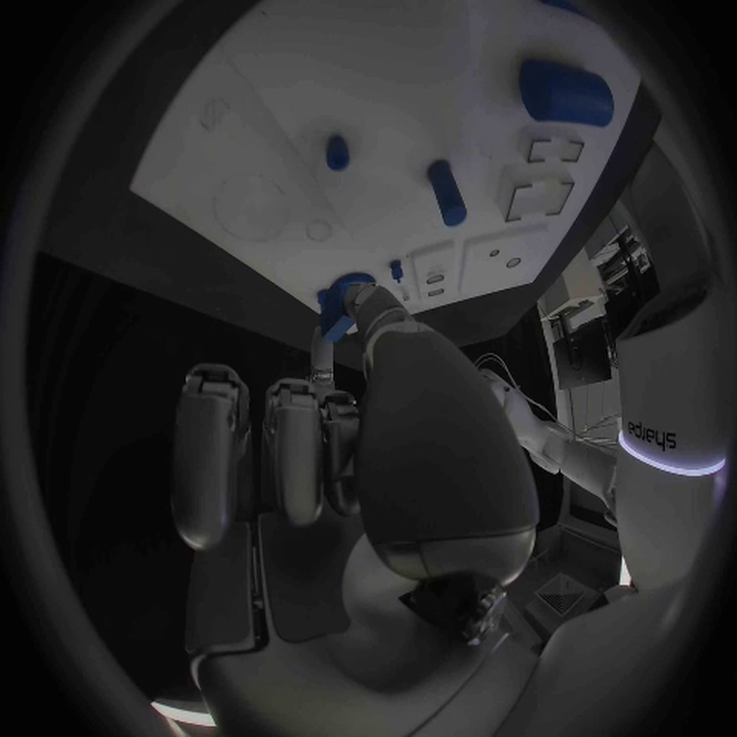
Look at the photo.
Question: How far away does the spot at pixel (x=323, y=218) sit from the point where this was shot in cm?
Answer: 16.3 cm.

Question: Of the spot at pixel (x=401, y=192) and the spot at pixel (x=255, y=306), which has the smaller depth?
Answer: The spot at pixel (x=401, y=192).

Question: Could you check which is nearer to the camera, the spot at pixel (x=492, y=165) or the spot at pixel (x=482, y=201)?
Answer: The spot at pixel (x=492, y=165).

